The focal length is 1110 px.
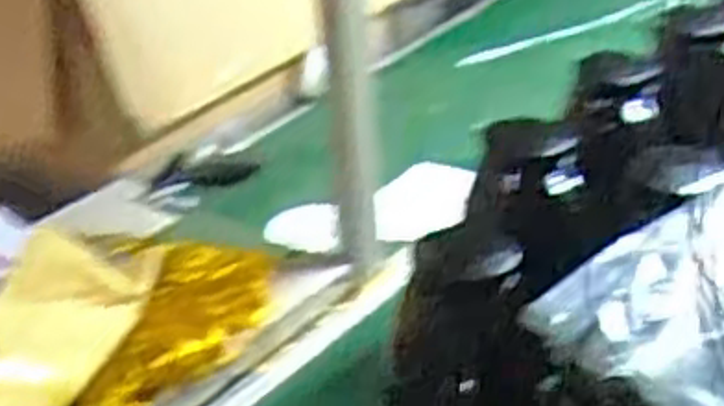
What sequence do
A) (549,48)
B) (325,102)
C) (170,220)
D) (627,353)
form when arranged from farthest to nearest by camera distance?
(549,48)
(325,102)
(170,220)
(627,353)

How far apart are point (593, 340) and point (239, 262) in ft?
1.566

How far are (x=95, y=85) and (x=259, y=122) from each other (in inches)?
9.87

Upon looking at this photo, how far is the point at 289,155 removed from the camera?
1469 millimetres

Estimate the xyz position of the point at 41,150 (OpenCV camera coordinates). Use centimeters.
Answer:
(-42.4, -6.9, 147.2)

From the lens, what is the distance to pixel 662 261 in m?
0.762

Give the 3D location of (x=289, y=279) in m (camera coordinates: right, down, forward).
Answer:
(-0.073, 0.077, 1.107)

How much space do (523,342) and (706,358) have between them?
0.594 ft

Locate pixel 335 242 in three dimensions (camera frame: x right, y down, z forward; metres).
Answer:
(-0.030, 0.045, 1.243)

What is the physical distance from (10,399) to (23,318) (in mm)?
67

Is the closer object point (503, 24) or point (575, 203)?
point (575, 203)

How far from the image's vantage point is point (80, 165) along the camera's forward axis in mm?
1497

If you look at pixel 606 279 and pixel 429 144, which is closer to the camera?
pixel 606 279

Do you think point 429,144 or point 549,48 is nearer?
point 429,144

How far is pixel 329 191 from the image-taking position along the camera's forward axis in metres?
1.545

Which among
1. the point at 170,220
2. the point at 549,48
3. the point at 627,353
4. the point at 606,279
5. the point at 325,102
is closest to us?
the point at 627,353

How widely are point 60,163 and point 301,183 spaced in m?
0.329

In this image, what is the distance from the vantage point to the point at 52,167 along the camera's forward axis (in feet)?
4.976

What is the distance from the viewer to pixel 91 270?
0.966 m

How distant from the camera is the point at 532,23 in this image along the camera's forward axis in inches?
78.03

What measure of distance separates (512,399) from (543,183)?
0.779 ft

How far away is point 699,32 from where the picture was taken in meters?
1.278

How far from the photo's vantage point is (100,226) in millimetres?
1224
